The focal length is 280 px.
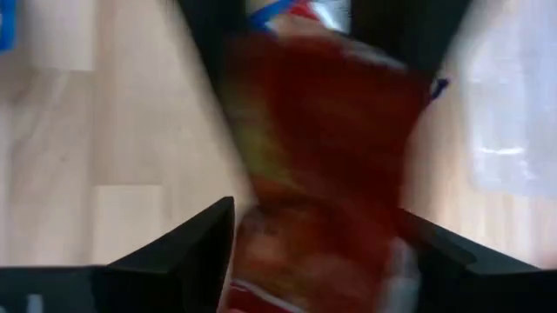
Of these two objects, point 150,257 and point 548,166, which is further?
point 548,166

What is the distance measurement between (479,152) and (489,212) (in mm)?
59

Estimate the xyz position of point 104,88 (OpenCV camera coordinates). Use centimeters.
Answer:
(-11.8, -4.8, 19.3)

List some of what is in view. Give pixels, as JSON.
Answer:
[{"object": "red packet", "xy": [331, 165]}]

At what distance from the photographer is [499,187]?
27.6cm

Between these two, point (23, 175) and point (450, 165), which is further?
point (450, 165)

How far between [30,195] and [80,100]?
6.8 cm

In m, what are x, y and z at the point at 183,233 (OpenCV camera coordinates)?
(-0.024, 0.020, 0.073)

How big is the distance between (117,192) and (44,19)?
125 mm

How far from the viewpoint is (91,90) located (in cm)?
19.1

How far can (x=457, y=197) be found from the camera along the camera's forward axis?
26.3cm

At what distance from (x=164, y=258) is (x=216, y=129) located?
6.17 inches

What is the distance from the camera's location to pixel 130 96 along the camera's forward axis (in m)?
0.20

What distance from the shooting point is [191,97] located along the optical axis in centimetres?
20.7

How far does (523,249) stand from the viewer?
280mm

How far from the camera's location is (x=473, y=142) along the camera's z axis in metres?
0.27

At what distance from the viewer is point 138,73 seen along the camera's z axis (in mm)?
199

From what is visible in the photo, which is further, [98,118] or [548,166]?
[548,166]
